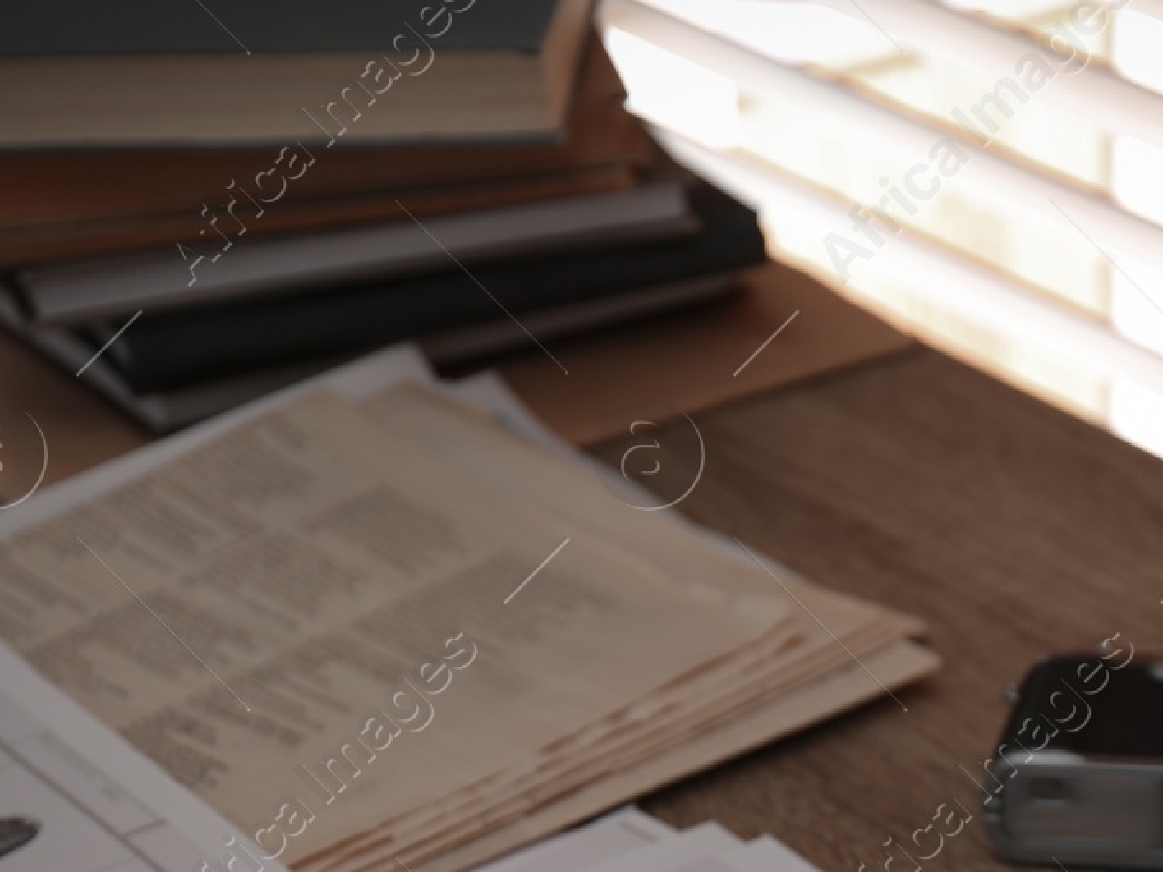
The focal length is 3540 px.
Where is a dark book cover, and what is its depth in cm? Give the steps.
Position in the image: (411, 302)
Edge pixels: (58, 334), (763, 240)
Size in pixels = √((763 - 58)² + (334 - 240)²) = 711 px
True size ≈ 22.7 cm
Distance from the camera = focal length × true size / size in pixels = 3540 × 22.7 / 711 = 113.0 cm
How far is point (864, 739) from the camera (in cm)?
95.0
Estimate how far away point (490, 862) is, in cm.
89.7
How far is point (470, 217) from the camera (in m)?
1.14
